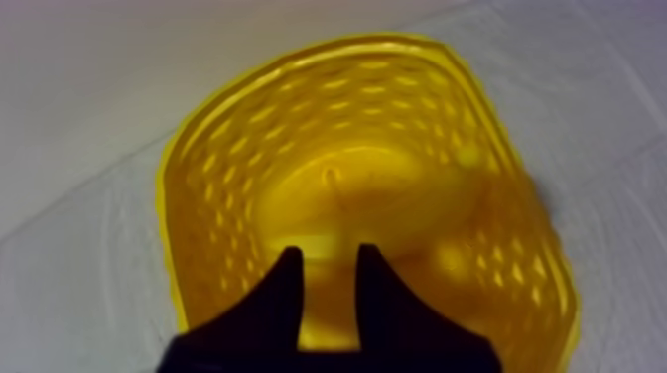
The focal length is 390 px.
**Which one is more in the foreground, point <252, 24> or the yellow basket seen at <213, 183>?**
The yellow basket seen at <213, 183>

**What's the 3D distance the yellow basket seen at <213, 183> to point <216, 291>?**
7.1 centimeters

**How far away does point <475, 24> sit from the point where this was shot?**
31.9 centimeters

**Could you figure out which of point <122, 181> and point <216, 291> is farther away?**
Point <122, 181>

